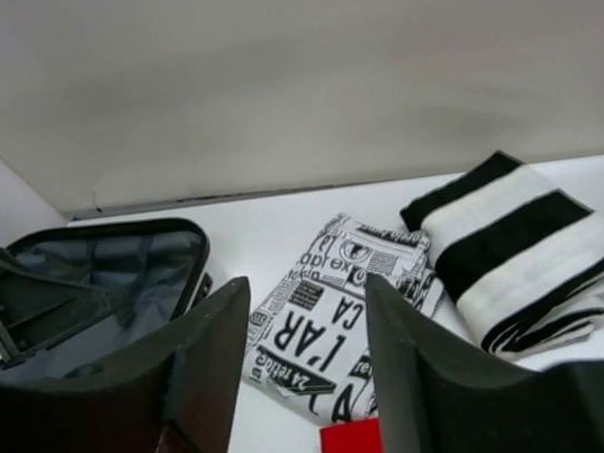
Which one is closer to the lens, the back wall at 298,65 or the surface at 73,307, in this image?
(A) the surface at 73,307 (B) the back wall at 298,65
A
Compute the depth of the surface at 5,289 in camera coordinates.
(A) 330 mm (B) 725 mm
A
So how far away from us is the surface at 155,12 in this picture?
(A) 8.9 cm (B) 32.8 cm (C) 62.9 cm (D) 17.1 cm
C
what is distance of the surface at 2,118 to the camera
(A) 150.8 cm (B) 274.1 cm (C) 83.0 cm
C
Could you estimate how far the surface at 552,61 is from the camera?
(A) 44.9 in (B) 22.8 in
B
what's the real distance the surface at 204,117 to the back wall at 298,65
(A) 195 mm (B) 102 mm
A
